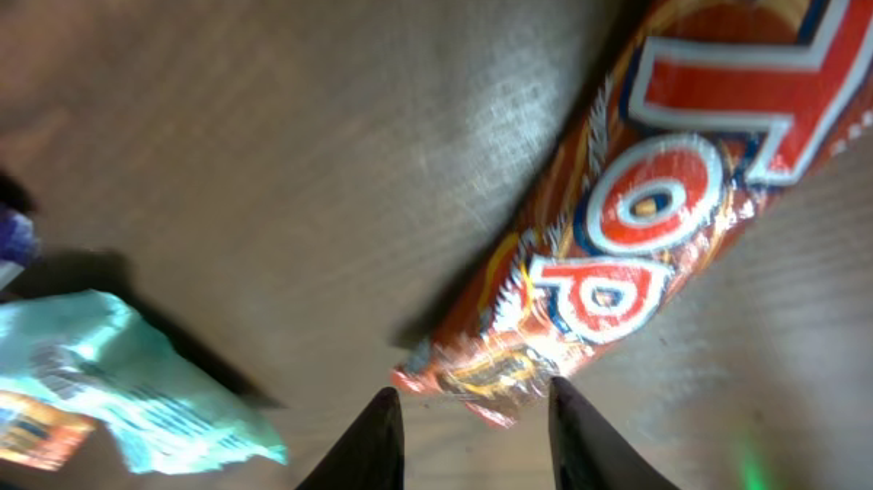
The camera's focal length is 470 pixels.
How far forward along the approach axis does the green packet at pixel (89, 359) sit relative to the gripper's fingertips? No need to be exact.
Around 6 centimeters to go.

Which one's closer to my fingers, the red wrapper at pixel (754, 77) or the snack wrapper at pixel (44, 432)?
Looks like the red wrapper.

The green packet at pixel (89, 359), left or right of the fingertips, and how much? No need to be exact.
For the green packet at pixel (89, 359): 13 centimeters to the left.

